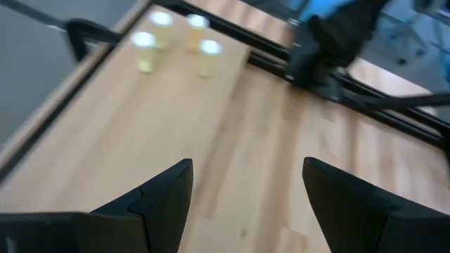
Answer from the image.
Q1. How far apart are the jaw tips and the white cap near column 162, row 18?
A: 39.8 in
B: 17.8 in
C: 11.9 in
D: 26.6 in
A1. C

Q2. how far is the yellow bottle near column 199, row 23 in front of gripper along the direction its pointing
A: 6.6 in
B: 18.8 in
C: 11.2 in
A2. C

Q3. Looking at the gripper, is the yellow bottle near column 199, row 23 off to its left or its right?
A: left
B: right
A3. A

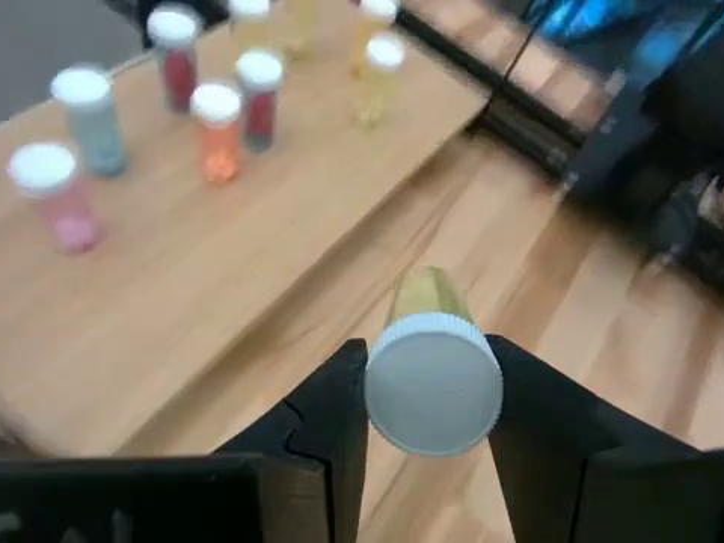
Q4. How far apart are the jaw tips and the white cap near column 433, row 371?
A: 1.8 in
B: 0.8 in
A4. B

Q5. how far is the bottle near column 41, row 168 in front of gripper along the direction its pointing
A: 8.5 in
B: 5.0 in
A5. B

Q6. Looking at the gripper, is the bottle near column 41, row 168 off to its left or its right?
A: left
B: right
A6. A

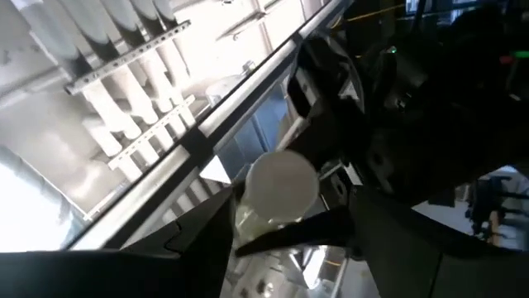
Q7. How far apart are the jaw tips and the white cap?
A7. 0.5 in

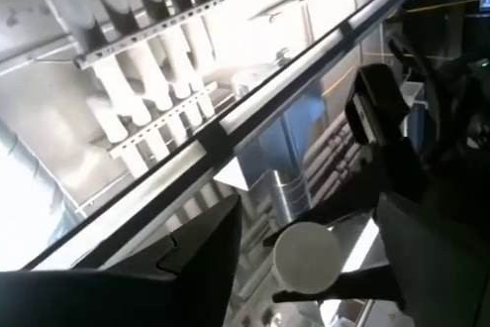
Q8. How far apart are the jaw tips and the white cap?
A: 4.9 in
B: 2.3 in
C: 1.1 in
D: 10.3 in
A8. C

